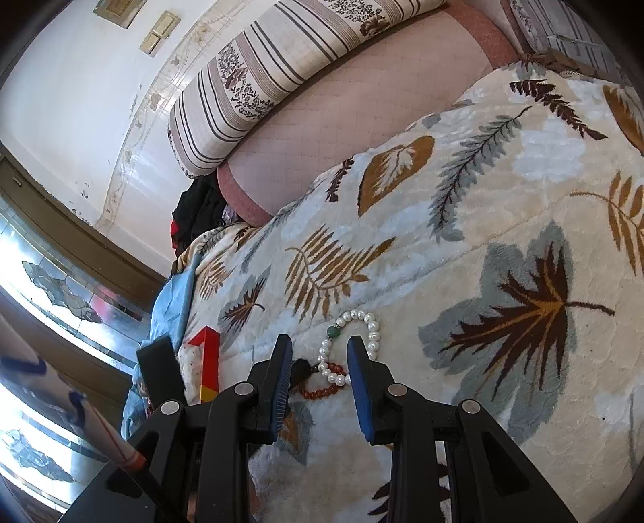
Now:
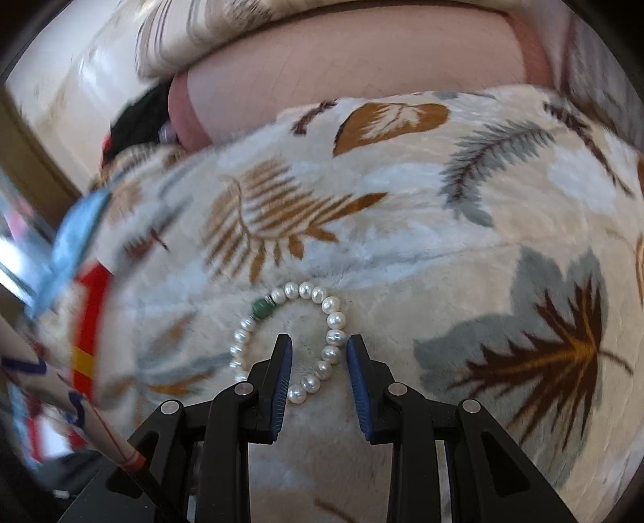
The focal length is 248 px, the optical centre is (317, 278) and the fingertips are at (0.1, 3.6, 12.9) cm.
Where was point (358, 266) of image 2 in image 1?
[382, 292]
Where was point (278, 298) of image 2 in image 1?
[340, 323]
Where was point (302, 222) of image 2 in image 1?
[348, 272]
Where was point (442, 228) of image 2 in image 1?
[429, 252]
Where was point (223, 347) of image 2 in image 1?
[314, 361]
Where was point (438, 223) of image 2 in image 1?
[426, 250]
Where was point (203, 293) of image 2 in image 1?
[296, 330]
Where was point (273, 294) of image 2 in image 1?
[337, 321]
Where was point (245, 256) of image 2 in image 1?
[318, 302]
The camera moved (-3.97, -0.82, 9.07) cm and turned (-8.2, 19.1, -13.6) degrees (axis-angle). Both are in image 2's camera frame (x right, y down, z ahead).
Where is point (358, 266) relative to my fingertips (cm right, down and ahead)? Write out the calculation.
Match in image 1: (382, 292)
Lens distortion: small
Without the rotation = (382, 292) rotated by (8.2, -19.1, 13.6) degrees = (298, 261)
Shift in x = 298 - 358 = -60 px
Pixels from centre = 298 - 317 = -19 px
Depth = (focal length × move right - pixels from centre × move ahead) / shift = (248 × (-3.97) - (-19) × 9.07) / (-60) = (-984.56 - (-172.33)) / (-60) = -812.23 / (-60) = 13.5 cm
Right of the camera = (x - centre x) × depth / focal length = (358 - 317) × 13.5 / 248 = 2.2 cm
Down from the camera = (y - centre y) × depth / focal length = (266 - 278) × 13.5 / 248 = -0.7 cm
From the fingertips = (right, down, depth) - fingertips = (2.2, -0.7, 13.5) - (0.1, 3.6, 12.9) = (2.1, -4.3, 0.6) cm
Would closing now pinch that exact spot? no
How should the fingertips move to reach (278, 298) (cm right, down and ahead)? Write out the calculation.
Match in image 1: (340, 323)
Lens distortion: small
Without the rotation = (340, 323) rotated by (8.2, -19.1, 13.6) degrees = (250, 282)
Shift in x = 250 - 278 = -28 px
Pixels from centre = 250 - 317 = -67 px
Depth = (focal length × move right - pixels from centre × move ahead) / shift = (248 × (-3.97) - (-67) × 9.07) / (-28) = (-984.56 - (-607.69)) / (-28) = -376.87 / (-28) = 13.5 cm
Right of the camera = (x - centre x) × depth / focal length = (278 - 317) × 13.5 / 248 = -2.1 cm
Down from the camera = (y - centre y) × depth / focal length = (298 - 278) × 13.5 / 248 = 1.1 cm
From the fingertips = (right, down, depth) - fingertips = (-2.1, 1.1, 13.5) - (0.1, 3.6, 12.9) = (-2.2, -2.5, 0.6) cm
Would closing now pinch that exact spot? no
